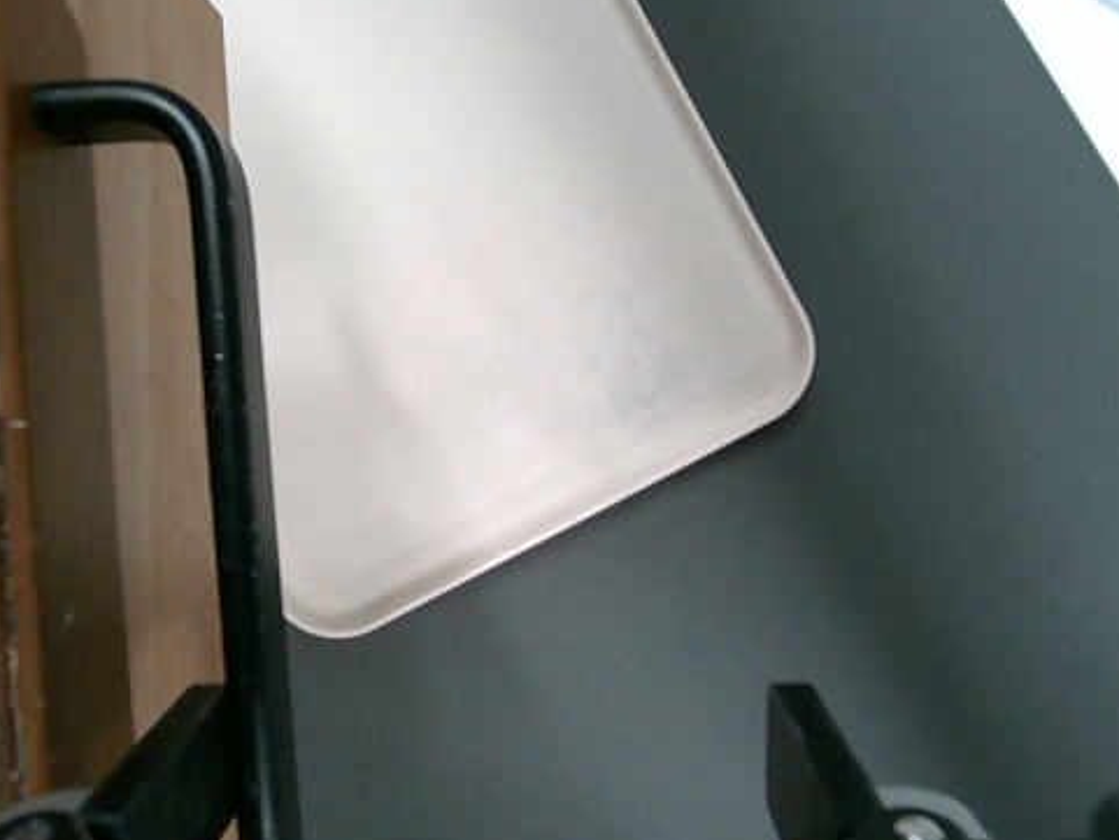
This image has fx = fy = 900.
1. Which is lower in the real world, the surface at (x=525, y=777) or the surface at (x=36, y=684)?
The surface at (x=525, y=777).
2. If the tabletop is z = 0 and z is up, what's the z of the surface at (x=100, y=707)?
Approx. 272 millimeters.
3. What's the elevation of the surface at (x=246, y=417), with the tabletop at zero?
Approx. 276 millimeters.
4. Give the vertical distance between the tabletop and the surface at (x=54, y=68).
Approx. 266 millimeters.
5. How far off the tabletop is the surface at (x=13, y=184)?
Approx. 281 millimeters.
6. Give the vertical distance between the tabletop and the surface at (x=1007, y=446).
Approx. 0 millimeters.
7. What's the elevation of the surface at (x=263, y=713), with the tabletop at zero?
Approx. 281 millimeters.
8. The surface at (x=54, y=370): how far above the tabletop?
Approx. 275 millimeters.
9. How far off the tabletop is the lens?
Approx. 421 millimeters.
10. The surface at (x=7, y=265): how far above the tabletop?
Approx. 284 millimeters.
